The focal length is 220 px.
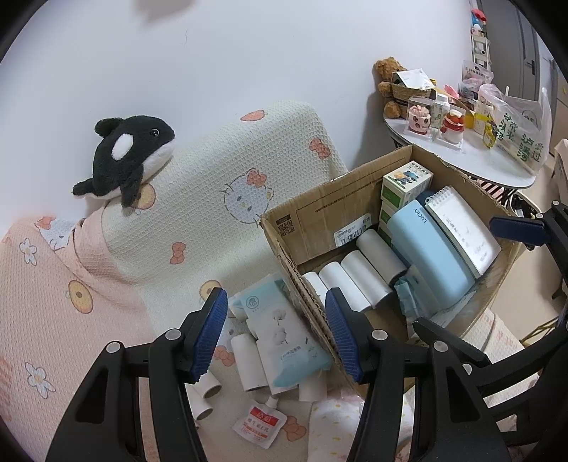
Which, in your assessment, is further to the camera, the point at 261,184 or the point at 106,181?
the point at 261,184

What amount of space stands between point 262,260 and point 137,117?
15.39 inches

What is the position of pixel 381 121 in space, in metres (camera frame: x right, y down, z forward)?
(0.421, -0.480, 0.752)

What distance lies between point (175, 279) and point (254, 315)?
248 mm

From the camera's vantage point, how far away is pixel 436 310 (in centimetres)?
24.8

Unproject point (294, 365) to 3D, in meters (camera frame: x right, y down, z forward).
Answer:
(0.019, 0.173, 0.259)

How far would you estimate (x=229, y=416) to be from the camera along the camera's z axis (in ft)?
0.921

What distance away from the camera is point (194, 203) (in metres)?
0.398

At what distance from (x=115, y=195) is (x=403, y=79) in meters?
0.886

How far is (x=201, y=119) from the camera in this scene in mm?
424

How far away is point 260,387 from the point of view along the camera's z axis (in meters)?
0.294

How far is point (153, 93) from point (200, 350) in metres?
0.483

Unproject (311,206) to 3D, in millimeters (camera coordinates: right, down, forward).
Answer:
(44, -42, 298)

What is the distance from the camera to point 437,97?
18.71 inches

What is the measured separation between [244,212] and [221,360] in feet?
1.033

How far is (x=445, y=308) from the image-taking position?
22.1 centimetres

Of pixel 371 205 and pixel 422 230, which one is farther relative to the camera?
pixel 371 205

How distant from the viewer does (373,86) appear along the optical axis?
62.8 cm

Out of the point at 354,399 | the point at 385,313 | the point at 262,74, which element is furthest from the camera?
the point at 262,74

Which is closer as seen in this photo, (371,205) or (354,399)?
(354,399)

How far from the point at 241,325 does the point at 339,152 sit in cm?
65.4

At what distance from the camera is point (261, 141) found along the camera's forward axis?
401 millimetres

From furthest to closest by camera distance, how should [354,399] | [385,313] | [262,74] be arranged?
[262,74], [385,313], [354,399]
